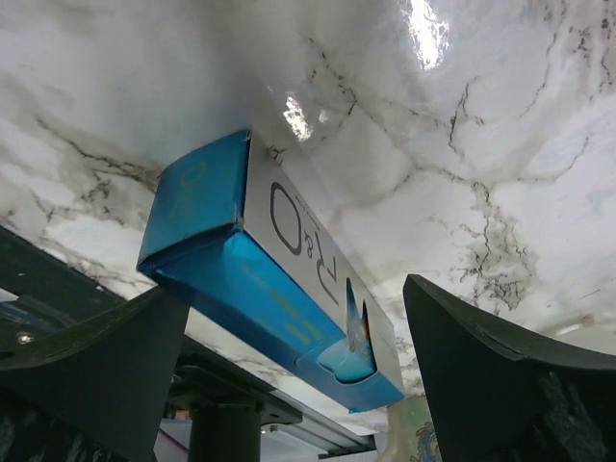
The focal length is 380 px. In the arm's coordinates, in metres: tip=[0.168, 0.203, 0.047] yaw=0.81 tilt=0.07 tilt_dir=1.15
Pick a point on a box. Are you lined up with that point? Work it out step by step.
Box: pixel (236, 243)
Where the gripper would land: (295, 282)
Offset right in the picture ≈ -0.015 m
Offset up in the picture ≈ 0.042 m
Picture right, in the arm's axes = (cos(yaw), sin(yaw)) = (cos(0.81), sin(0.81)) = (0.689, 0.724)
Picture up, in the arm's axes = (-sin(yaw), cos(yaw)) = (-0.724, 0.689)
Move = offset right · picture right + offset up · picture up = -0.015 · (0.689, 0.724) + 0.042 · (-0.724, 0.689) = (-0.041, 0.018) m
Target = tip + move = (0.168, 0.203) + (-0.041, 0.018) = (0.127, 0.221) m
Distance to move = √((-0.041)² + 0.018²) = 0.045 m
Lined up (within 0.02 m)? 0.045 ≥ 0.02, so no
